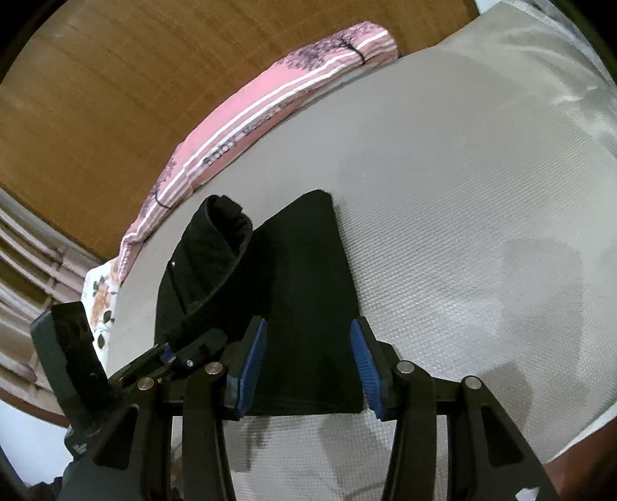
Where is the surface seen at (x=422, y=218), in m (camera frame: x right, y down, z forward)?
(0.095, -0.036, 0.179)

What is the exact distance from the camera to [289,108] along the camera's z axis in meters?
0.40

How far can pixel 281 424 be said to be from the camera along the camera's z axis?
6.53 inches

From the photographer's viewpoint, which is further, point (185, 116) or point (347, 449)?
point (185, 116)

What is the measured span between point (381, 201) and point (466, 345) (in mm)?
145

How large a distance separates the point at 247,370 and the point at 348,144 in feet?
0.94

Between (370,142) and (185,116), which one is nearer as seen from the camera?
(370,142)

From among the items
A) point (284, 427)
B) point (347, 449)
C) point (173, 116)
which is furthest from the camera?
point (173, 116)

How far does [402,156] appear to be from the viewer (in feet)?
0.72

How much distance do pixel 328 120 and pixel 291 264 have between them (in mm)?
265

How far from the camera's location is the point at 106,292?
648mm

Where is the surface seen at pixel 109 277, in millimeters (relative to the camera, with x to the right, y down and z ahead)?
(-764, 59, 685)

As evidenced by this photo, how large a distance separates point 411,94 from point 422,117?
0.247 ft

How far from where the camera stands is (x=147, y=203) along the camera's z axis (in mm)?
559

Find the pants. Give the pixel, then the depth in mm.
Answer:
(308, 292), 196 mm

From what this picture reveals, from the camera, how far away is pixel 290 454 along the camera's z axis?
0.485 feet

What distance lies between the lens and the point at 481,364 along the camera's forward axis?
11.0 cm

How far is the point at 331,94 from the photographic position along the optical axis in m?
0.38
